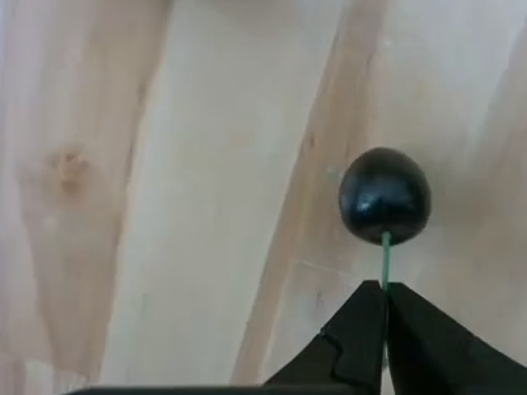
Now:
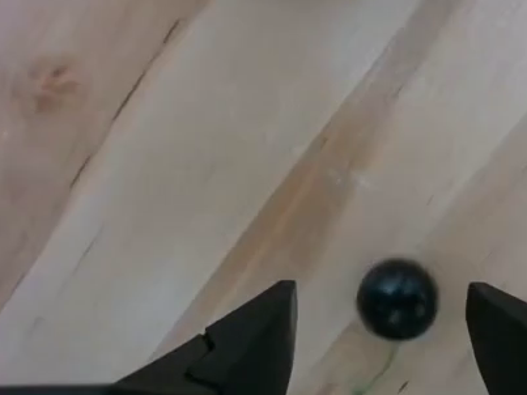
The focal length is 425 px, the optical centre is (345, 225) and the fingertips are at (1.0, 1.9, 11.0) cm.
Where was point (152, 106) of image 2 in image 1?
[151, 161]
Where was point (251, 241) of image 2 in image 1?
[279, 255]
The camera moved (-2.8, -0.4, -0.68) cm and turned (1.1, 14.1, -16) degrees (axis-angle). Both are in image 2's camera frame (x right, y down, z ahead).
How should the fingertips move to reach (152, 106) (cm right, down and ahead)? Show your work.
In image 1: (151, 161)
Lens distortion: small
With the camera's turn undone = (151, 161) rotated by (-1.1, -14.1, 16) degrees = (38, 85)
Parallax in x = 38 - 152 = -114 px
Pixels from centre = 38 - 345 = -307 px
Depth = (focal length * move right - pixels from centre * move ahead) / parallax = (425 * (-2.8) - (-307) * (-0.68)) / (-114) = (-1190 - 208.76) / (-114) = -1398.76 / (-114) = 12.3 cm
Right of the camera = (x - centre x) * depth / focal length = (152 - 345) * 12.3 / 425 = -5.6 cm
Down from the camera = (y - centre y) * depth / focal length = (106 - 225) * 12.3 / 425 = -3.4 cm
From the fingertips = (right, down, depth) - fingertips = (-5.6, -3.4, 12.3) - (1.0, 1.9, 11.0) = (-6.6, -5.3, 1.3) cm
Would the fingertips close on that exact spot? no
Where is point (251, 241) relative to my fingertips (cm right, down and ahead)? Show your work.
In image 1: (279, 255)
Lens distortion: small
With the camera's turn undone = (279, 255) rotated by (-1.1, -14.1, 16) degrees = (159, 230)
Parallax in x = 159 - 251 = -92 px
Pixels from centre = 159 - 345 = -186 px
Depth = (focal length * move right - pixels from centre * move ahead) / parallax = (425 * (-2.8) - (-186) * (-0.68)) / (-92) = (-1190 - 126.48) / (-92) = -1316.48 / (-92) = 14.3 cm
Right of the camera = (x - centre x) * depth / focal length = (251 - 345) * 14.3 / 425 = -3.2 cm
Down from the camera = (y - centre y) * depth / focal length = (241 - 225) * 14.3 / 425 = 0.5 cm
From the fingertips = (right, down, depth) - fingertips = (-3.2, 0.5, 14.3) - (1.0, 1.9, 11.0) = (-4.2, -1.4, 3.3) cm
Would the fingertips close on that exact spot? no
